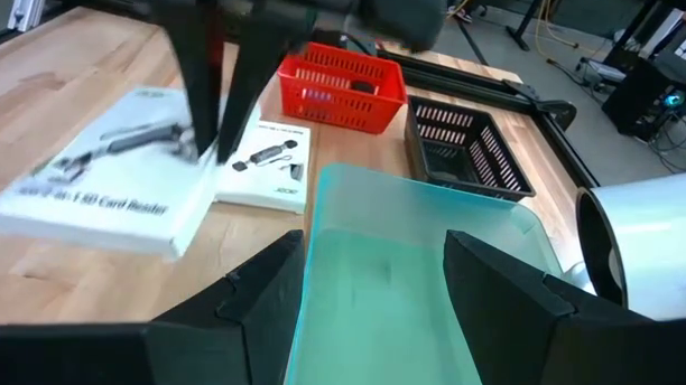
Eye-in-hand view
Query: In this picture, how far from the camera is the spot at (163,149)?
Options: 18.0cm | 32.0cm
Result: 18.0cm
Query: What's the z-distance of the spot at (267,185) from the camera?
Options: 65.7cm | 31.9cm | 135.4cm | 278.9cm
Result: 31.9cm
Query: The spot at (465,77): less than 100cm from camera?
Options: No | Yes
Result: Yes
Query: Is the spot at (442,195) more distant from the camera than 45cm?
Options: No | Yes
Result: No
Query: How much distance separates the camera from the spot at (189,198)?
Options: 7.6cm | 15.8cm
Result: 15.8cm
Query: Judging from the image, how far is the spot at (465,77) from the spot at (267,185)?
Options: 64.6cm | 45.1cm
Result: 45.1cm
